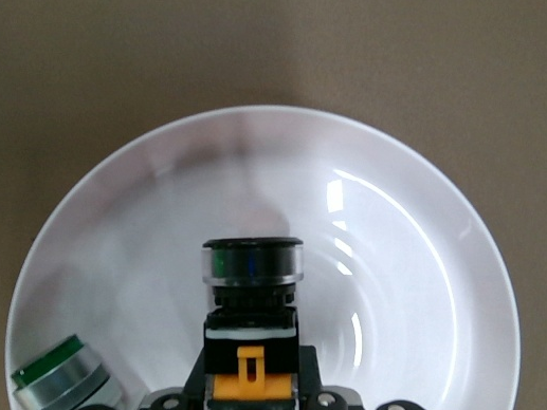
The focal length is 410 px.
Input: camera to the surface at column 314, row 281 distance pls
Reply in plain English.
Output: Around 15.6 centimeters.
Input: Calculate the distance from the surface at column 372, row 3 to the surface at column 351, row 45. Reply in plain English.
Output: I'd say 1.8 centimeters.
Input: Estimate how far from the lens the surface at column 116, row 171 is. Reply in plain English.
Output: 14.6 centimeters, roughly.
